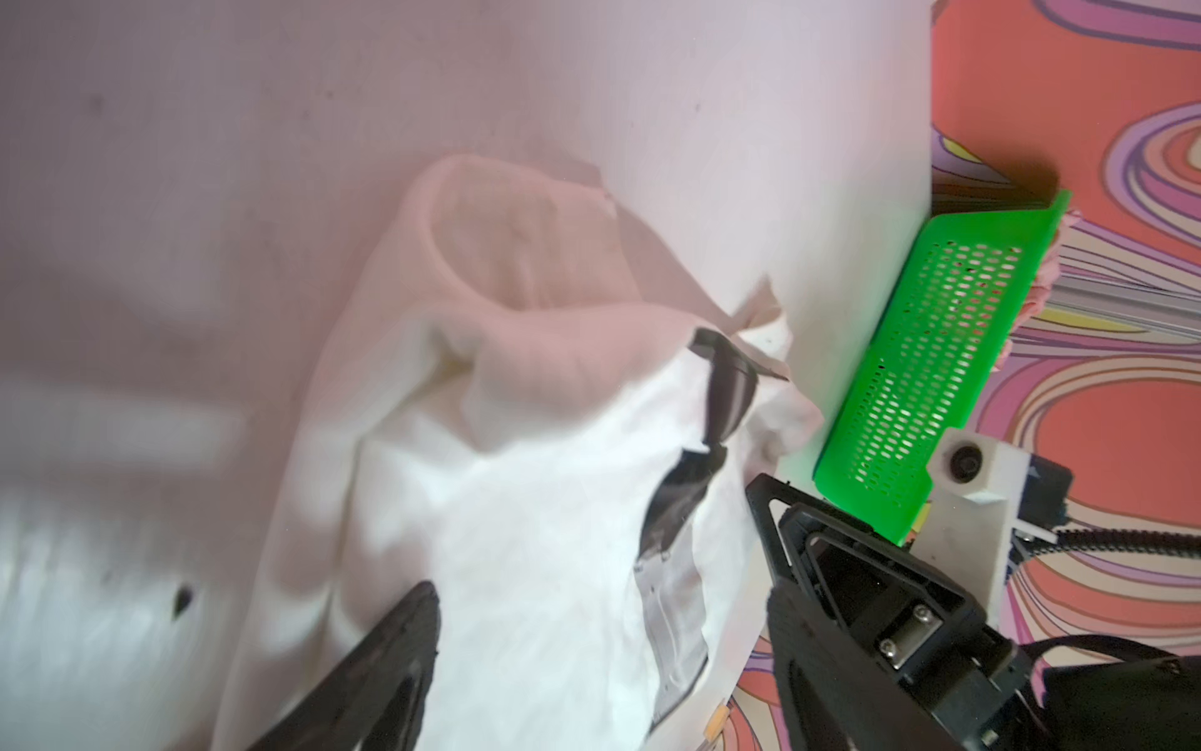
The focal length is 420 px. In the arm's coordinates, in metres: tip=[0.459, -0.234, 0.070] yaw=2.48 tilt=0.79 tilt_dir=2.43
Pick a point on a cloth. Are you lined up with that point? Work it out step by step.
Cloth: at (519, 521)
Spot straight below the gripper: (506, 518)
Error right in the picture ≈ 0.004 m
Error up in the picture ≈ -0.003 m
Picture right, in the arm's axes = (cos(yaw), sin(yaw)) = (cos(2.48), sin(2.48)) = (-0.789, 0.614)
Picture up, in the arm's axes = (-sin(yaw), cos(yaw)) = (-0.614, -0.789)
Move = error right × picture right + error up × picture up = 0.004 × (-0.789, 0.614) + (-0.003) × (-0.614, -0.789) = (-0.001, 0.005) m
Target = tip + move = (0.459, -0.234) + (-0.001, 0.005) = (0.458, -0.229) m
Distance to move = √((-0.001)² + 0.005²) = 0.005 m
Lined up (within 0.02 m)? 0.005 < 0.02, so yes
